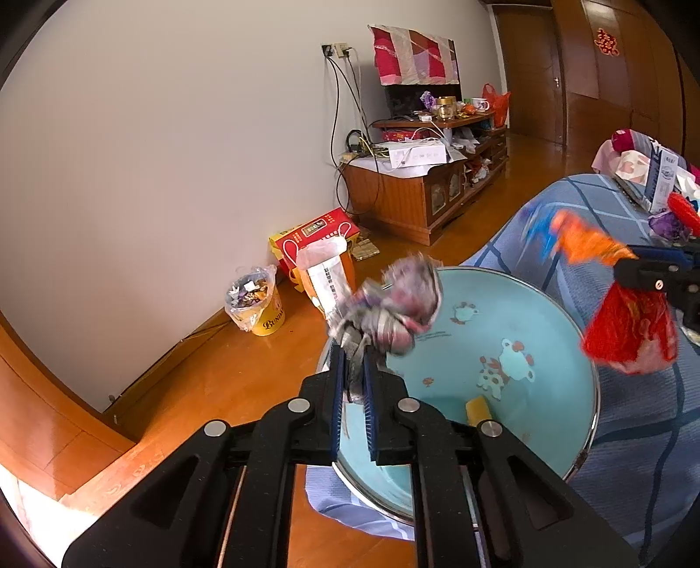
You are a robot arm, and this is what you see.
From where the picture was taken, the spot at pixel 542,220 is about 28.1 cm away.
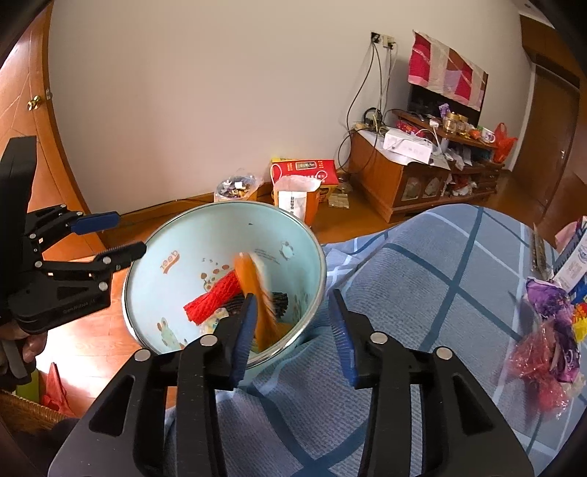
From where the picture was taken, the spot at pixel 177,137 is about 101.1 cm away.
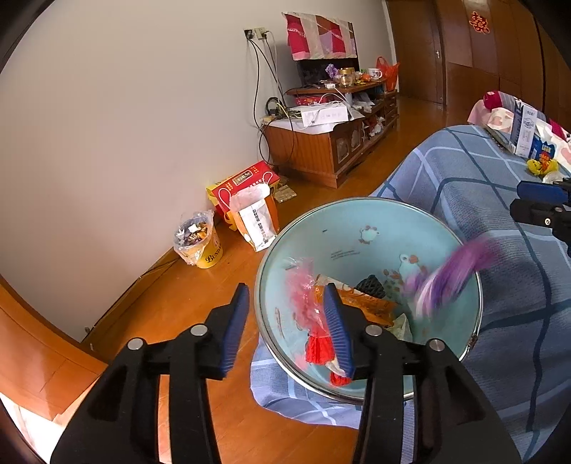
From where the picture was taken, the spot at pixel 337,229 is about 28.1 cm away.
